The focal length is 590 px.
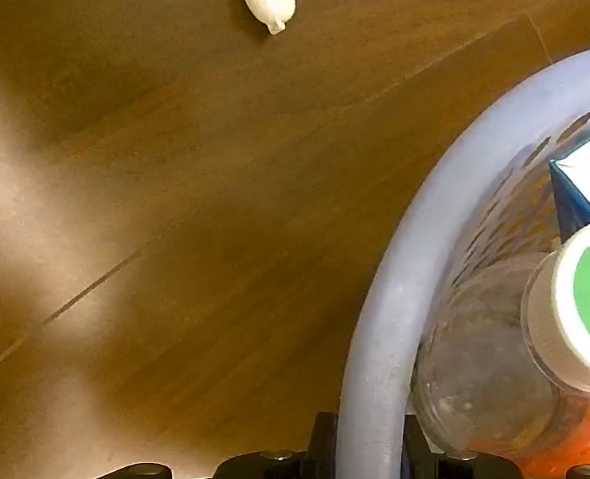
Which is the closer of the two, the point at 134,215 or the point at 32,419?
the point at 32,419

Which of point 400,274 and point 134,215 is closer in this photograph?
point 400,274

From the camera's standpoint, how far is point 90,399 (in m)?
0.240

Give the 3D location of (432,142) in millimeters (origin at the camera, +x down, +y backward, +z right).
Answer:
(-58, -334, 80)

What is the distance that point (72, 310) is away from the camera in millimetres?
241

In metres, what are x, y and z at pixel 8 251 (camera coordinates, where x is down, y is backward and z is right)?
(0.003, -0.230, -0.123)

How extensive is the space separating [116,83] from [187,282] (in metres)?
0.099

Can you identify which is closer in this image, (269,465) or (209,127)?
(269,465)

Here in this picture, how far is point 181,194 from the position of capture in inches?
10.50

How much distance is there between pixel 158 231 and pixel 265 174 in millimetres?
60

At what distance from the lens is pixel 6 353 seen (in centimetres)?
22.6

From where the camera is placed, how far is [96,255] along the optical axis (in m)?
0.248

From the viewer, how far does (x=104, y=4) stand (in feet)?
0.833

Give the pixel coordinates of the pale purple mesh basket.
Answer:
(367,374)

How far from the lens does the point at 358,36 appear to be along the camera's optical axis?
0.317 m

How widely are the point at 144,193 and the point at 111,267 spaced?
3.6cm

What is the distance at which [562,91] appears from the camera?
125 mm

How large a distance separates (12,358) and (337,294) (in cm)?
16.3

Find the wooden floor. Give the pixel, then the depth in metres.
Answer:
(9, 135), 0.233 metres
